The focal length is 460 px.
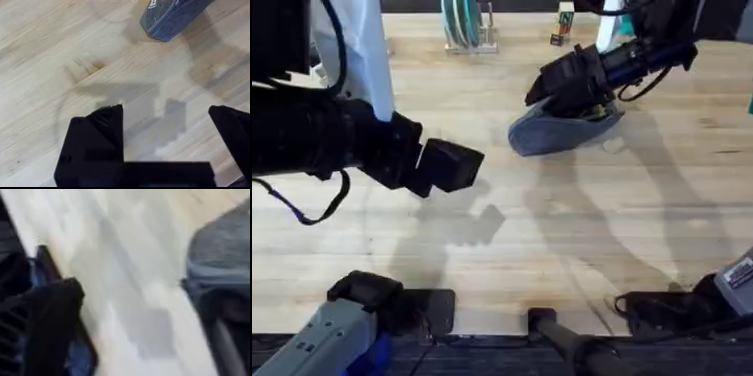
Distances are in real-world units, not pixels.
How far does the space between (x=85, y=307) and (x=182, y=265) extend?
217 mm

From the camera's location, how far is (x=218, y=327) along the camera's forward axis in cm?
20.8

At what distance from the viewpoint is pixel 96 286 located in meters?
0.529

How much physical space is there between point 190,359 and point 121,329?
0.122 meters

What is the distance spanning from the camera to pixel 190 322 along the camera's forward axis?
1.232 ft

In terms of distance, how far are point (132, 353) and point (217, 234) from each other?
0.267m

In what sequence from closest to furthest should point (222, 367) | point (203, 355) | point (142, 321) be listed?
point (222, 367), point (203, 355), point (142, 321)

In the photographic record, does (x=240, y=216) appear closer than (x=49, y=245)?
Yes

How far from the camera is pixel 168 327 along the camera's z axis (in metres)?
0.408

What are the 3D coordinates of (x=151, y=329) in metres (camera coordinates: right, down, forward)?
(0.025, 0.045, 0.434)

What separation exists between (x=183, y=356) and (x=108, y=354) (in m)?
0.146

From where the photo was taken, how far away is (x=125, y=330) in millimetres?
481

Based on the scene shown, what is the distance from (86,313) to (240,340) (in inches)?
14.55

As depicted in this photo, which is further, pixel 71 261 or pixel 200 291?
pixel 71 261

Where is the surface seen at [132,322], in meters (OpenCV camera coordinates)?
(0.008, 0.040, 0.465)

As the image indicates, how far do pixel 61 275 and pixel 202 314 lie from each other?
42.7 cm

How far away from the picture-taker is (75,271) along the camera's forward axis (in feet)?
1.897

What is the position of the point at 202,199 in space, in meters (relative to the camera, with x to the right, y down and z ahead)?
(0.059, -0.064, 0.342)

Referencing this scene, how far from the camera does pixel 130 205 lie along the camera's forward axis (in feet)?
1.439

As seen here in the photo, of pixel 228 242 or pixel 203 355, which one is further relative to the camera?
pixel 203 355

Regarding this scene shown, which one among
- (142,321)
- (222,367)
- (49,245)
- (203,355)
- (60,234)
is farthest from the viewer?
(49,245)

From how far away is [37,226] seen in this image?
26.50 inches

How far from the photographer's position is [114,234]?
1.550 ft
